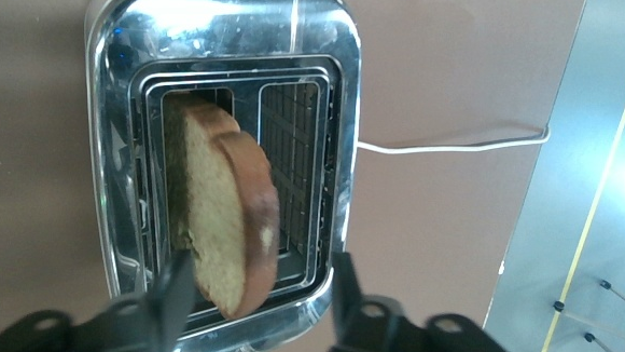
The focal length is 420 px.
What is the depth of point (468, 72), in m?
0.556
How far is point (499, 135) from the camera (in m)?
0.625
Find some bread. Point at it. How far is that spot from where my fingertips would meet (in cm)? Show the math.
Where the fingertips would meet: at (265, 273), depth ≈ 16.4 cm
Bread: at (221, 190), depth ≈ 20.0 cm
Ahead = object depth - fingertip depth = 20.0 - 16.4 = 3.6 cm
Right of the fingertips ≈ -2.3 cm
Down from the fingertips ≈ -2.7 cm
Distance = √(ahead² + right² + down²) = √(3.6² + (-2.3)² + (-2.7)²) = 5.1 cm
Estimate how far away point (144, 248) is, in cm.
22.5
